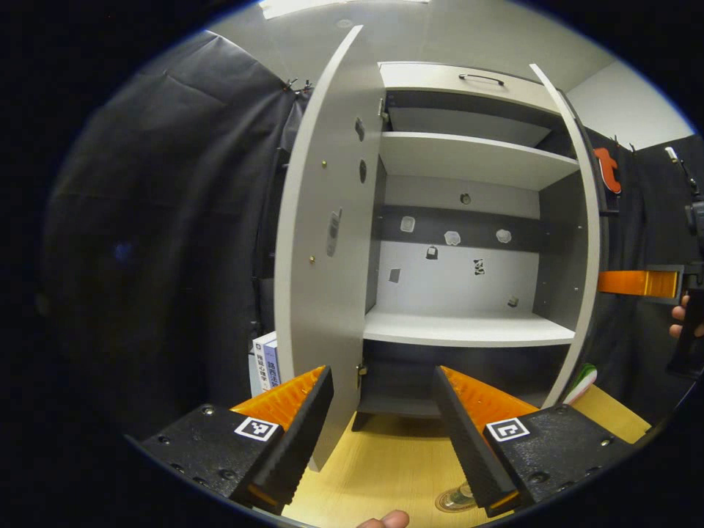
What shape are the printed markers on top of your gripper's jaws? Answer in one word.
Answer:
Square
Can you tell if the white cabinet at (474, 220) is more than 400 millimetres away from the camera?
Answer:
Yes
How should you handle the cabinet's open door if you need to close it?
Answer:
Push it gently near its free edge and let it swing slowly on its hinges, keeping clear of any fingers.
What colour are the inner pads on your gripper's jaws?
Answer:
Translucent orange
Which is the closer of the two, the spot at pixel (303, 272) or the spot at pixel (223, 241)?
Answer:
The spot at pixel (303, 272)
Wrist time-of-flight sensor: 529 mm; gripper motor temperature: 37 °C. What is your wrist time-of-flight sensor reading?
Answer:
Your wrist time-of-flight sensor reads 529 mm.
